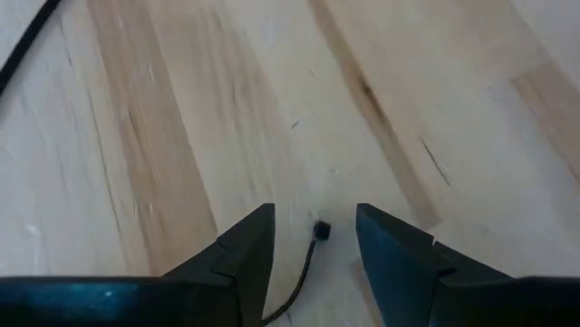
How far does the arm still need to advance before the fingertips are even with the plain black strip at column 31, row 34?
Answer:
6.7 cm
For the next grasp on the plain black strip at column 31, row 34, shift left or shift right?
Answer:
left
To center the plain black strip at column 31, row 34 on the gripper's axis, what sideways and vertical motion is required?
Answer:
left 14.5 cm, up 6.7 cm
